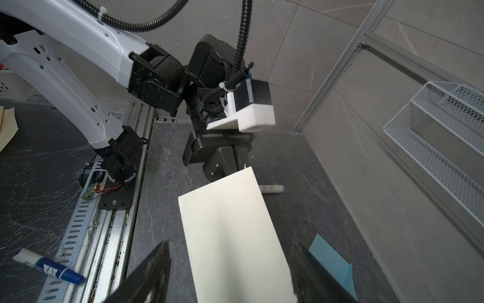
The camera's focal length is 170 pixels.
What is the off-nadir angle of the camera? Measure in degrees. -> 46
